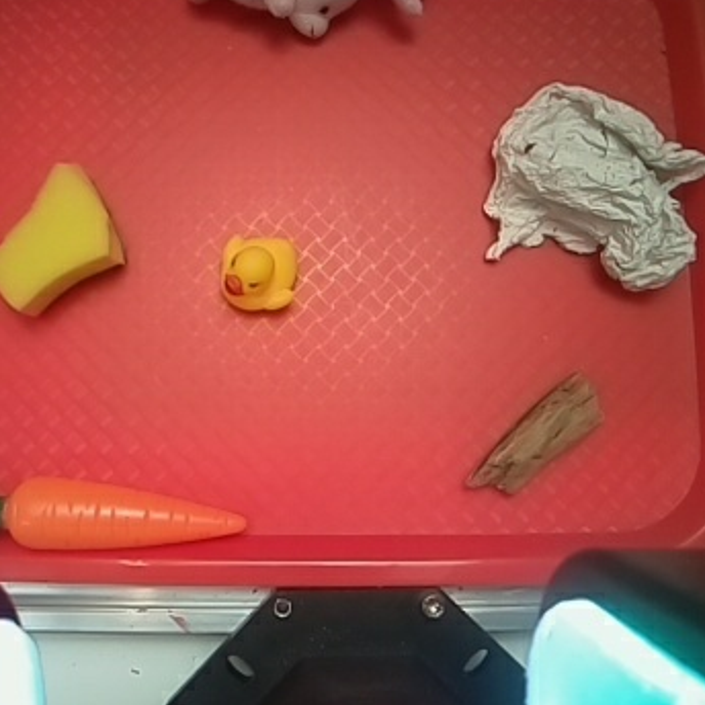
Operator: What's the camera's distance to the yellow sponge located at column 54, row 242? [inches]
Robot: 11.0
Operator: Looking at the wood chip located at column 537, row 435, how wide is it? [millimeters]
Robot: 22
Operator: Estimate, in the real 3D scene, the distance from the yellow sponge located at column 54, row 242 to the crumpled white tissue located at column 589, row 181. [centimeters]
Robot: 22.1
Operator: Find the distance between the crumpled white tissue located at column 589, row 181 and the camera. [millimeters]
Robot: 270
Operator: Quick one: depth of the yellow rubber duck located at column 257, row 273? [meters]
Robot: 0.279
